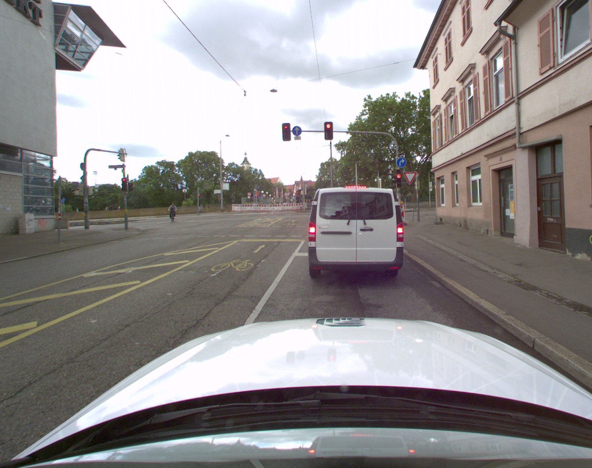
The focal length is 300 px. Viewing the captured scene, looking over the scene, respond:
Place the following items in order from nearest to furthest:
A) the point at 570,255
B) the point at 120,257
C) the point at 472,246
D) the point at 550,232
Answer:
the point at 570,255, the point at 550,232, the point at 472,246, the point at 120,257

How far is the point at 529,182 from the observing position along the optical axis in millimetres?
7999

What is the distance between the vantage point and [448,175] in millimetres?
15314

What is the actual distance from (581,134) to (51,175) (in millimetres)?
27205

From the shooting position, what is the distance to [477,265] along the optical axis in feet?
21.3

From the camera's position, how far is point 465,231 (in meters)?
12.4

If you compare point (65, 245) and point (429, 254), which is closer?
point (429, 254)

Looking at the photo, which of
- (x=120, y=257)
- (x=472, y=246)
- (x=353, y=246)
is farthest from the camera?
(x=120, y=257)

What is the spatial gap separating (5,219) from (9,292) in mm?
15630

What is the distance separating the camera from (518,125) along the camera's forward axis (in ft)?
26.5

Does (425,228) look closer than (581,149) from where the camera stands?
No

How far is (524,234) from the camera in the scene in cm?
839

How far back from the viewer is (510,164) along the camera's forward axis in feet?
29.4

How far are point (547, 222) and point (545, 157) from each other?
188 cm

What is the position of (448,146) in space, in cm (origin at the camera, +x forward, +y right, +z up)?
(1480, 833, 470)

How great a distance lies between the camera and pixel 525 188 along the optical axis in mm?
8147

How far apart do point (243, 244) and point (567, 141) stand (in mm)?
10439

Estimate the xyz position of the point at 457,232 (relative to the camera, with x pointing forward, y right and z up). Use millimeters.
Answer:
(12380, 7211, 72)

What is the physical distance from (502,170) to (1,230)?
79.8 ft

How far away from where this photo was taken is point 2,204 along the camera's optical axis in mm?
17807

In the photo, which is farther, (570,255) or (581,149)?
(570,255)

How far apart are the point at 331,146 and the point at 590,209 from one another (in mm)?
40683

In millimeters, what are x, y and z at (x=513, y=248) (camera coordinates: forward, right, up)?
(8132, 6502, -444)
